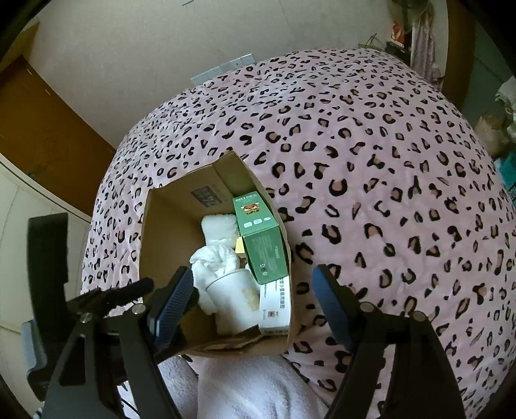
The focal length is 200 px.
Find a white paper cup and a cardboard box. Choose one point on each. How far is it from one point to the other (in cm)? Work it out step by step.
White paper cup: at (235, 296), depth ≈ 23.8 cm
Cardboard box: at (260, 233), depth ≈ 20.8 cm
Gap in the image plane ≈ 8.9 cm
Depth gap = 23.8 - 20.8 = 3.0 cm
Distance = sqrt(gap in the image plane^2 + depth gap^2) = sqrt(8.9^2 + 3.0^2) = 9.4 cm
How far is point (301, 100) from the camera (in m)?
0.460
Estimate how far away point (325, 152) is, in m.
0.374
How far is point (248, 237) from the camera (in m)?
0.208
